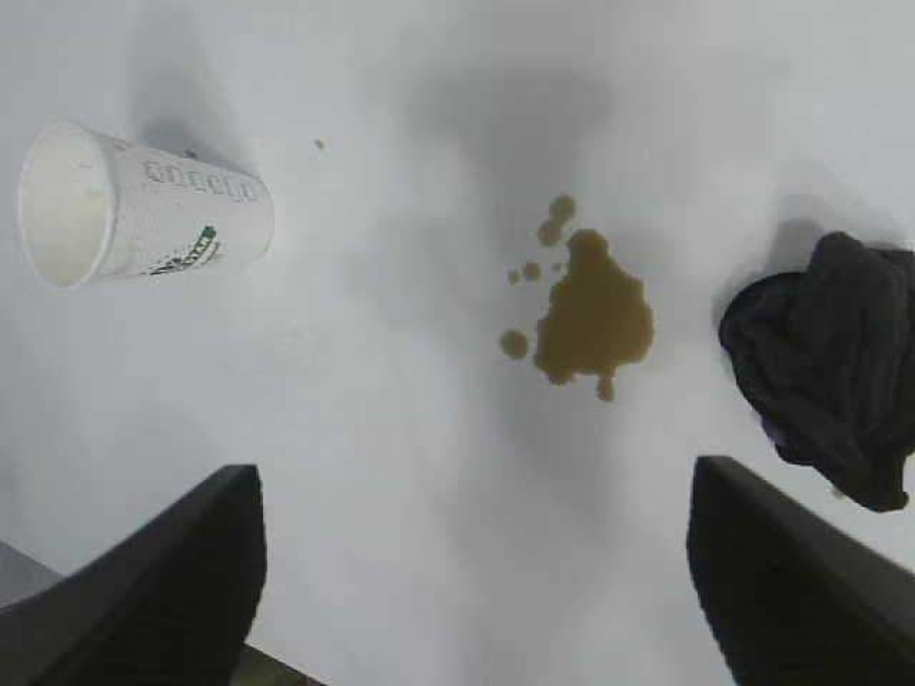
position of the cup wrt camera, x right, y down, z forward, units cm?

(-14.9, -5.1, 31.5)

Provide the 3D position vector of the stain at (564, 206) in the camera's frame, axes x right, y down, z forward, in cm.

(4.8, -5.7, 34.6)

